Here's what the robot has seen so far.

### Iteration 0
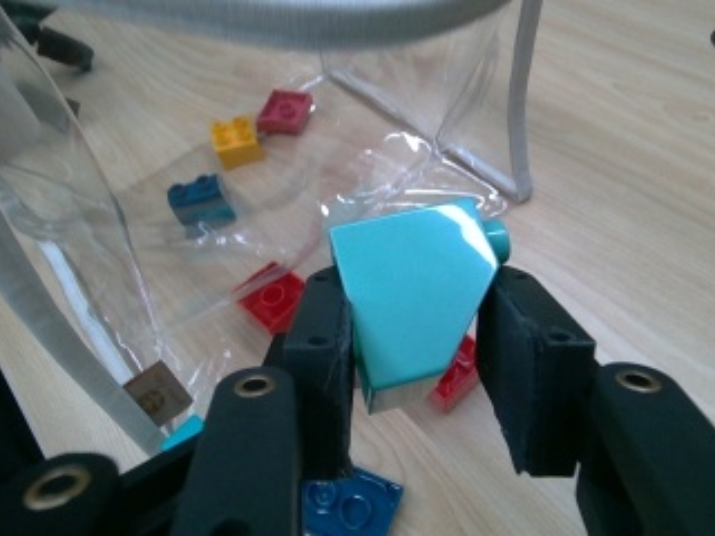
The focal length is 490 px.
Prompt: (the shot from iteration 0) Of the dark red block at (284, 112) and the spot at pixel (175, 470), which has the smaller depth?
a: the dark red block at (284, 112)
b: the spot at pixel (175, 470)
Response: b

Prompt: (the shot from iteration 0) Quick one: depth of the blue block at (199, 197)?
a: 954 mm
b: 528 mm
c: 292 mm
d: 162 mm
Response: c


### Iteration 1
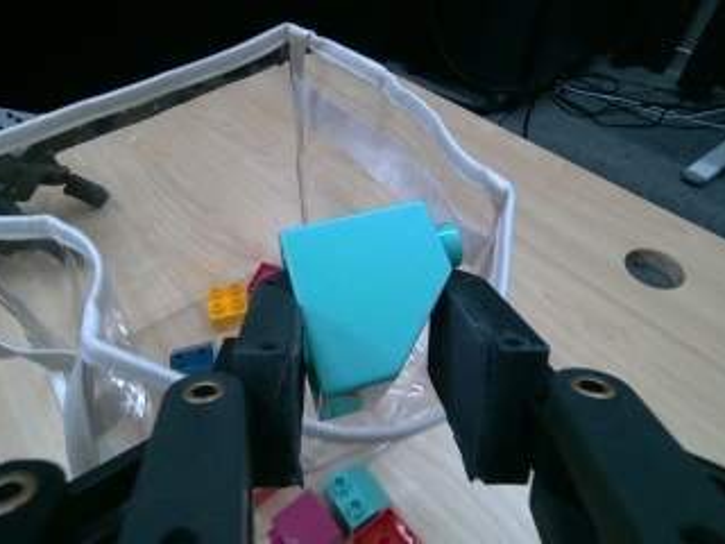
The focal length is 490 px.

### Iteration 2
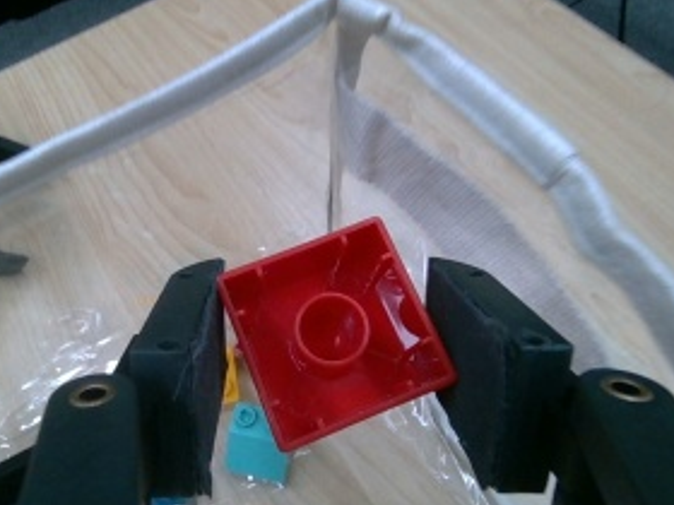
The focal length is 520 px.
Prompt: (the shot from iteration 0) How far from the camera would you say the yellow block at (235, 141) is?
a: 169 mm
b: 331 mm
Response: b

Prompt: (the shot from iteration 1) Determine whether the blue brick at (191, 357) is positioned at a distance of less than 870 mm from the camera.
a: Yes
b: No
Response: a

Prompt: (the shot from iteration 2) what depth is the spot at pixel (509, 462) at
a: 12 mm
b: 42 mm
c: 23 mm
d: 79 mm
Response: d

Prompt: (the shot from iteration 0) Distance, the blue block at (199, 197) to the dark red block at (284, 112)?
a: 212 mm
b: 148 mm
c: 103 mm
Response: c

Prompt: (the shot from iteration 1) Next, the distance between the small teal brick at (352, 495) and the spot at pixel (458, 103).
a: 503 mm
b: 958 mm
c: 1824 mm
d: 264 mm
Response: c

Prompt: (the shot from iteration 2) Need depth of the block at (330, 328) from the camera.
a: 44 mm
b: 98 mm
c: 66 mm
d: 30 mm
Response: b

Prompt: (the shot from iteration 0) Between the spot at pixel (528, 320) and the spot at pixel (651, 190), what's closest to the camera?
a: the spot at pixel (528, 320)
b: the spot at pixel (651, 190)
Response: a

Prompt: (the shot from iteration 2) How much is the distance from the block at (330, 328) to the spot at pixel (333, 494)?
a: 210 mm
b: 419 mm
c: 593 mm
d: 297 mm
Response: a

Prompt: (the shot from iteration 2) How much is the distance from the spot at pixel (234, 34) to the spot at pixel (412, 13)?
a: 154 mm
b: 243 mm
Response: a

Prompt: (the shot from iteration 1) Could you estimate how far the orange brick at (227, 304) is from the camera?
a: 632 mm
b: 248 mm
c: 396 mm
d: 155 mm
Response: c

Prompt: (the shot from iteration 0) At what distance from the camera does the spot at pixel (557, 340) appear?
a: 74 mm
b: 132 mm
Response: a

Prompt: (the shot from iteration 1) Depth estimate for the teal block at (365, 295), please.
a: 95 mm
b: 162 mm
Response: a

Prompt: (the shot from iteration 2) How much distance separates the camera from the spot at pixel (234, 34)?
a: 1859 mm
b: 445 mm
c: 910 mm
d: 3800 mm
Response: b

